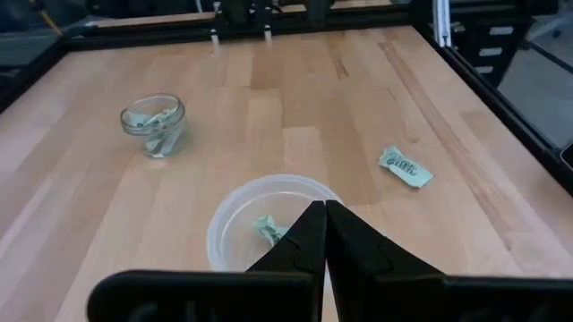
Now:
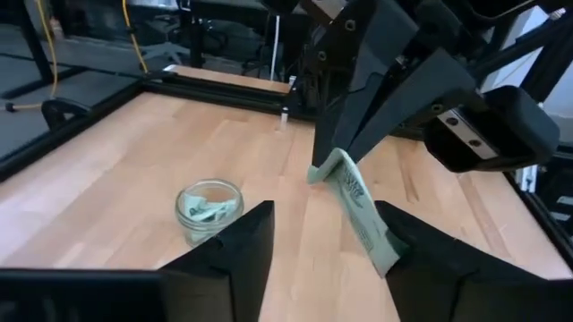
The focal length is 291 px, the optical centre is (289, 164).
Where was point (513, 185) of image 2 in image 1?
[432, 44]
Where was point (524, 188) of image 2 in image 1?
[442, 44]
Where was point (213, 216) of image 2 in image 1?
[157, 119]
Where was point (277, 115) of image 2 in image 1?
[210, 40]
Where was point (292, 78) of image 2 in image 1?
[216, 4]
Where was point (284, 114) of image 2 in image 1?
[214, 36]
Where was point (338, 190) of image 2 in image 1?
moved
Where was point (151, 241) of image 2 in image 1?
[113, 163]
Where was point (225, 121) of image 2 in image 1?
[158, 57]
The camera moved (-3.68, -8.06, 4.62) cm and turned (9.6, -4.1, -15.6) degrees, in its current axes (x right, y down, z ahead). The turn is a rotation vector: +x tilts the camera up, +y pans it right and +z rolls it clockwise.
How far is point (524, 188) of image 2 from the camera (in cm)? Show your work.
Same point in image 1: (442, 44)
Lens distortion: small
With the camera's turn undone = (442, 44) rotated by (-9.6, 4.1, 15.6) degrees = (483, 141)
Disparity in y = 141 - 188 = -47 px
Pixels from centre = 141 - 164 = -23 px
Depth = (focal length × move down - pixels from centre × move ahead) / disparity = (291 × (-8.06) - (-23) × 4.62) / (-47) = (-2345.46 - (-106.26)) / (-47) = -2239.2 / (-47) = 47.6 cm
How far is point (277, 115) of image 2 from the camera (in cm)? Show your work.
Same point in image 1: (210, 40)
Lens distortion: small
With the camera's turn undone = (210, 40) rotated by (-9.6, 4.1, 15.6) degrees = (263, 82)
Disparity in y = 82 - 115 = -33 px
Pixels from centre = 82 - 164 = -82 px
Depth = (focal length × move down - pixels from centre × move ahead) / disparity = (291 × (-8.06) - (-82) × 4.62) / (-33) = (-2345.46 - (-378.84)) / (-33) = -1966.62 / (-33) = 59.6 cm
